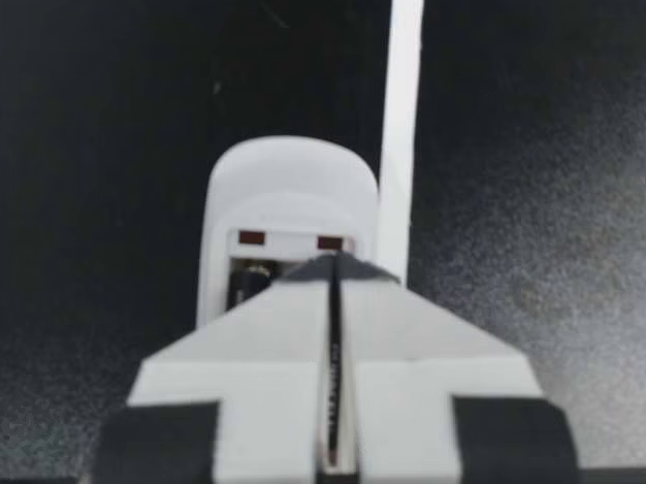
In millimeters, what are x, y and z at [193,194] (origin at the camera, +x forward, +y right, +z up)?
(180, -35, 13)

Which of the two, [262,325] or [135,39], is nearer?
[262,325]

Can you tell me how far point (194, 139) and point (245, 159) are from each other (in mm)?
28

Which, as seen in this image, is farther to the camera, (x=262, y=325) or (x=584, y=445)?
(x=584, y=445)

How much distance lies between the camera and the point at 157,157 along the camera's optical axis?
0.600ft

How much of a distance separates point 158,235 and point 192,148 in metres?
0.03

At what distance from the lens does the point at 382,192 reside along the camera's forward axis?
184 millimetres

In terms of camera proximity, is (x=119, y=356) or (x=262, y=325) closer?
(x=262, y=325)

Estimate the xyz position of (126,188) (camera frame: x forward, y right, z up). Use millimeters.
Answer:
(180, -53, 15)

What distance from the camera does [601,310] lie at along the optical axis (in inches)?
7.10

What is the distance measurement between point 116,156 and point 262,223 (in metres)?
0.05

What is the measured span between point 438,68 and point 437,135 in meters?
0.02

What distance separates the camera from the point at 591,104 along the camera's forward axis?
184 millimetres

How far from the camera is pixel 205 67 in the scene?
0.604ft

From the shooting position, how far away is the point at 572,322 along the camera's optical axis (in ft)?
0.59

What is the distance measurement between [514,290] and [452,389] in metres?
0.13

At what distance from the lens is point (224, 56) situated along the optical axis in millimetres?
186

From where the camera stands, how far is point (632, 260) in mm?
182

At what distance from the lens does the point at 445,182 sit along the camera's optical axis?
0.600 feet

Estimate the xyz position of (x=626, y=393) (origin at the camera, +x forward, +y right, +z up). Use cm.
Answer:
(17.8, 8.3, -4.2)

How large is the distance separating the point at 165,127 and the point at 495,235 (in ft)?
0.32
